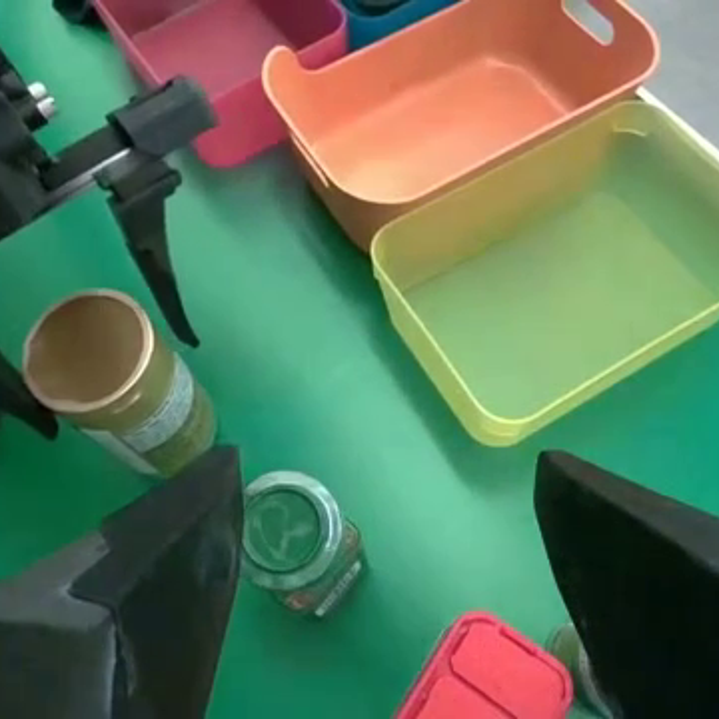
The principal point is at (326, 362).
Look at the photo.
Query: How is the silver-lidded jar positioned relative to the gripper's fingertips? Answer with x, y, z in mm, where the camera axes are x forward, y right, z down.
Result: (130, -26, 42)
